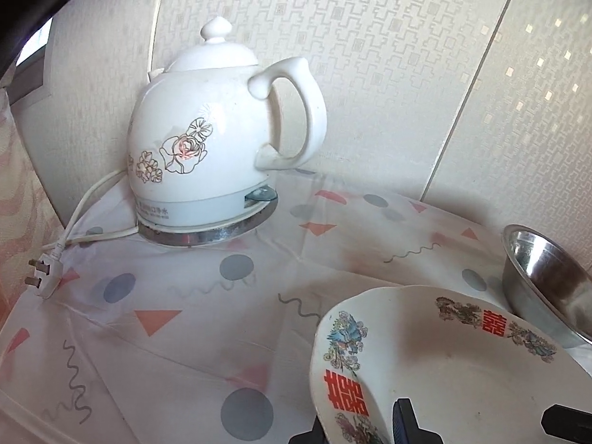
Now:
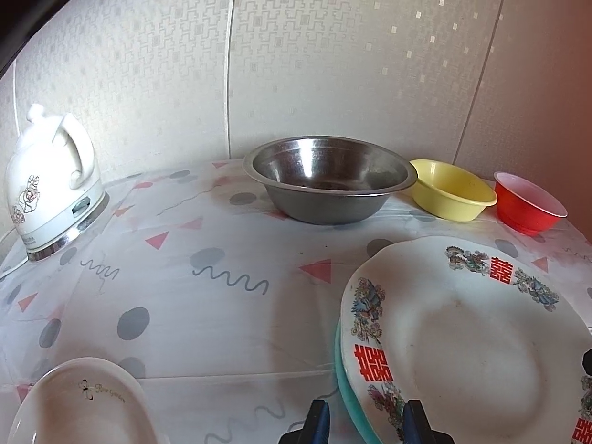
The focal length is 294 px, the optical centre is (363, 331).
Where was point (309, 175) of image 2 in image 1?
[530, 276]
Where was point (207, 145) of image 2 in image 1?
[407, 177]
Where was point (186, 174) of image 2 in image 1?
[385, 205]
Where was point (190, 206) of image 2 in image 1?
[423, 267]
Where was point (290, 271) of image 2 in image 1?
hidden
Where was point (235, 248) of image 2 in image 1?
hidden
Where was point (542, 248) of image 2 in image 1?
out of view
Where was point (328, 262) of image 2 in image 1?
hidden
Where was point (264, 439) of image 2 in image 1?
out of view
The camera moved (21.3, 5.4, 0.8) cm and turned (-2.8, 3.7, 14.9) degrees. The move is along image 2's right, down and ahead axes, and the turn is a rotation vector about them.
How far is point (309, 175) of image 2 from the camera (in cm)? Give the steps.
In image 1: (530, 276)
Lens distortion: too large to triangulate
Depth ≈ 30.3 cm
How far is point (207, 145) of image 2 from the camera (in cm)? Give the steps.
In image 1: (407, 177)
Lens distortion: too large to triangulate
Depth ≈ 32.8 cm
